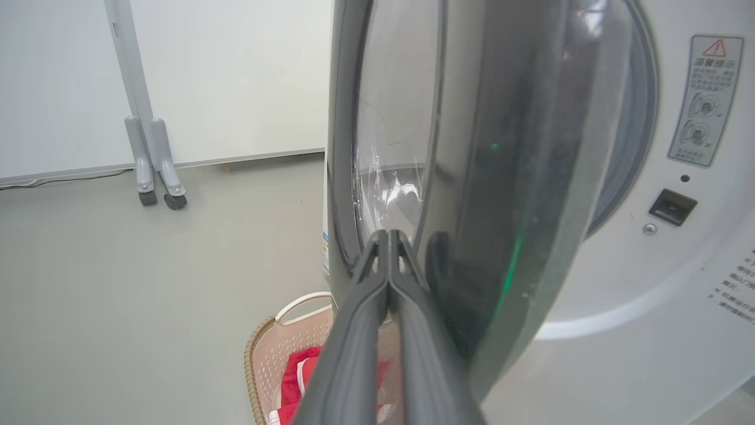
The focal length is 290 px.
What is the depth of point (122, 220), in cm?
82.1
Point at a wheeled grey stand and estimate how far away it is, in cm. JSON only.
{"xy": [147, 169], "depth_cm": 82.3}
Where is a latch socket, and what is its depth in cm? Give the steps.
Location: (673, 207)
Opposite edges: (666, 221), (679, 193)
Size in the image = √((679 − 666)² + (221 − 193)²) = 31 px
Actual size ≈ 1.9 cm
Distance = focal length × actual size ÷ size in the image = 290 × 1.9 ÷ 31 = 17.8 cm
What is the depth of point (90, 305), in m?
0.563
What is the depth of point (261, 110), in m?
0.918
